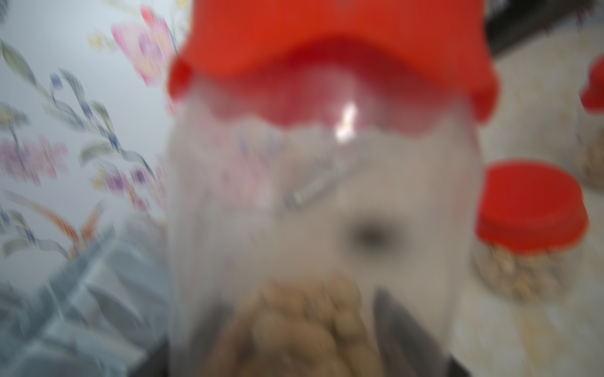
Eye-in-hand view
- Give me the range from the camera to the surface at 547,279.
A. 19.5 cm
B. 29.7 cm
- A. 19.5 cm
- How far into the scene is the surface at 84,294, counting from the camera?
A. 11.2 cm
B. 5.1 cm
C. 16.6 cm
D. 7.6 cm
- C. 16.6 cm
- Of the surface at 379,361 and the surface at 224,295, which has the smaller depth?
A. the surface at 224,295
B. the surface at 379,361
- B. the surface at 379,361
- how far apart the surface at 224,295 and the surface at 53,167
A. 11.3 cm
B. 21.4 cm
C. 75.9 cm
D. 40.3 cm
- D. 40.3 cm
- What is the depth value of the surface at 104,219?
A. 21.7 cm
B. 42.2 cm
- B. 42.2 cm
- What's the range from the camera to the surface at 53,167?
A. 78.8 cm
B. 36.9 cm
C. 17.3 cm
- B. 36.9 cm
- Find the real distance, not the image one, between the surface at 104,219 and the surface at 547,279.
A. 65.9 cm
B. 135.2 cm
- A. 65.9 cm
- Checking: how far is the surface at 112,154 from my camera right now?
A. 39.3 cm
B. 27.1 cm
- A. 39.3 cm
